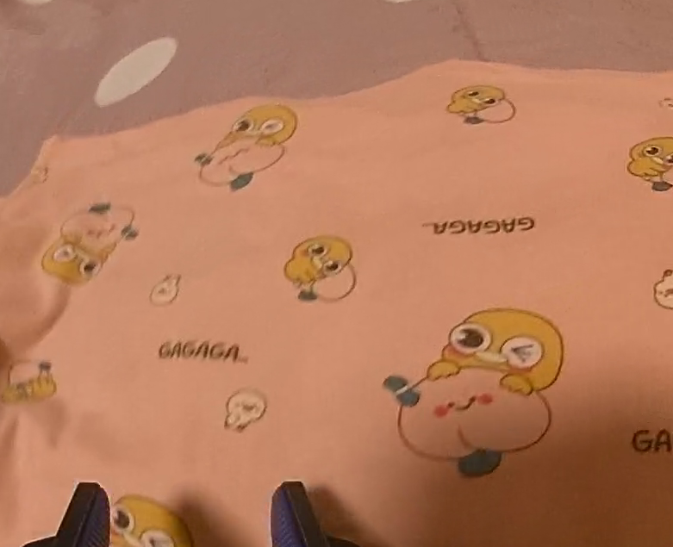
How do the spot at 501,477 and the spot at 284,440 compare, which is closer to the camera? Answer: The spot at 501,477.
Please estimate how far the spot at 592,354 lies from the spot at 517,540. Answer: 5 centimetres.
Out of the spot at 592,354 and the spot at 532,151, which is closer in? Answer: The spot at 592,354.
